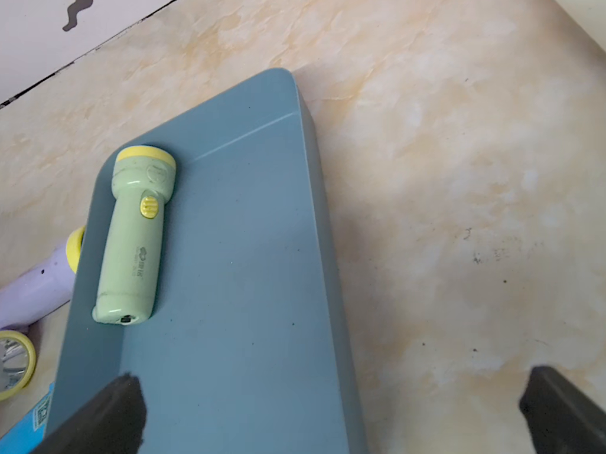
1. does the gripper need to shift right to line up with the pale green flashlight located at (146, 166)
No
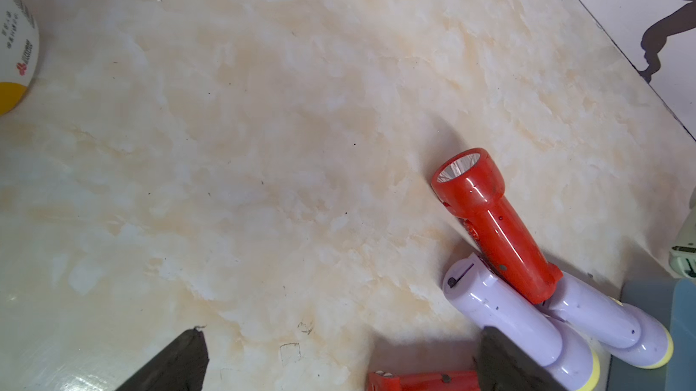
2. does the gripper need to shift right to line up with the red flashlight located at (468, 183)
Yes
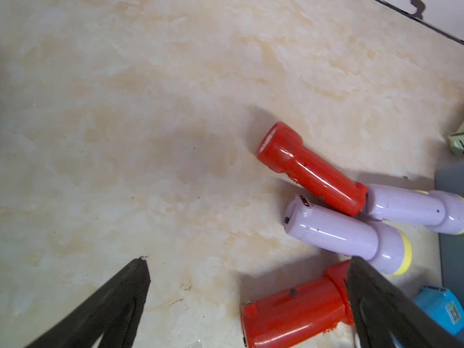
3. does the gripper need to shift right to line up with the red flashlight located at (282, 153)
Yes
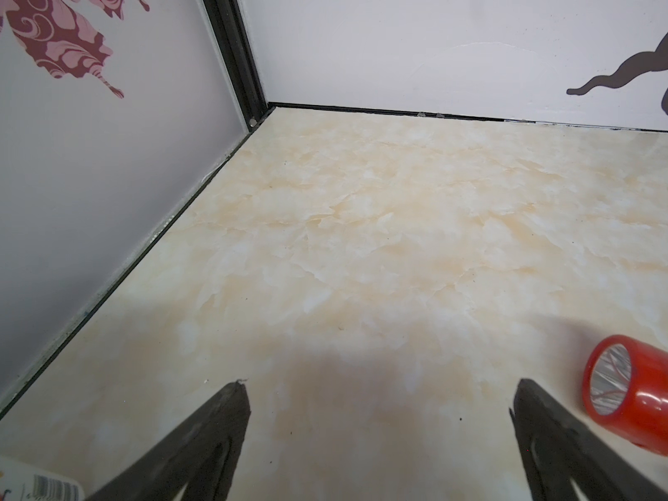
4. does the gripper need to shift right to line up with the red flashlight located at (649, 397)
Yes
